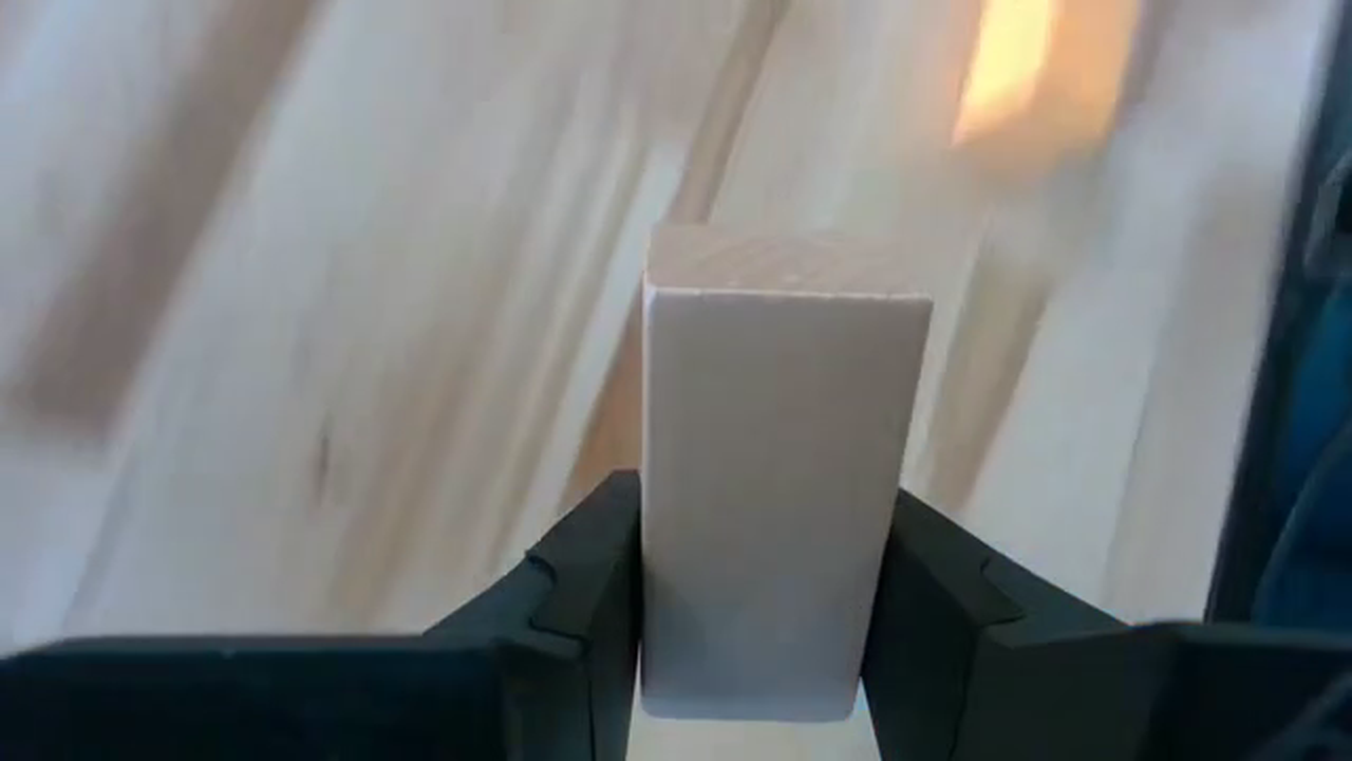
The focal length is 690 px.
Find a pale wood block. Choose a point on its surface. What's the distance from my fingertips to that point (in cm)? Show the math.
Where the fingertips would meet: at (744, 506), depth ≈ 11.0 cm
Pale wood block: at (786, 341), depth ≈ 7.2 cm
Forward = object depth - fingertip depth = 7.2 - 11.0 = -3.8 cm
Right of the fingertips ≈ 0.1 cm
Down from the fingertips ≈ -2.4 cm
Distance = sqrt(forward^2 + right^2 + down^2) = sqrt((-3.8)^2 + 0.1^2 + (-2.4)^2) = 4.5 cm
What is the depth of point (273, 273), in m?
0.15
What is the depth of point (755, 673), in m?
0.09
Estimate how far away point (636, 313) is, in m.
0.18
